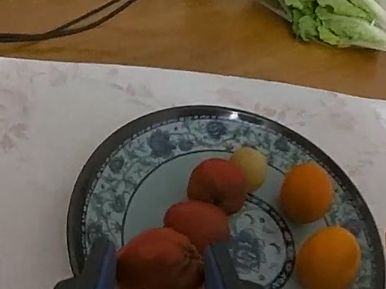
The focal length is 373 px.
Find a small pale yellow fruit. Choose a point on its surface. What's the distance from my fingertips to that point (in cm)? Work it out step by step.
Where the fingertips would meet: at (157, 253), depth ≈ 13.1 cm
Small pale yellow fruit: at (249, 163), depth ≈ 19.9 cm
Forward = object depth - fingertip depth = 19.9 - 13.1 = 6.8 cm
Right of the fingertips ≈ 5.0 cm
Down from the fingertips ≈ -3.1 cm
Straight-line distance = sqrt(forward^2 + right^2 + down^2) = sqrt(6.8^2 + 5.0^2 + (-3.1)^2) = 9.0 cm
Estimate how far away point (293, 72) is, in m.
0.334
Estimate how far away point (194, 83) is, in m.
0.282
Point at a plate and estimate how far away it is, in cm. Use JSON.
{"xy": [105, 165], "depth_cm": 19.4}
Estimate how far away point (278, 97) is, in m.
0.290
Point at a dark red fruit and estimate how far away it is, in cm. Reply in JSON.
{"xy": [158, 271], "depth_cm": 11.0}
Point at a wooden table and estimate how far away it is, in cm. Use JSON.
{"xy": [171, 32], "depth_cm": 33.8}
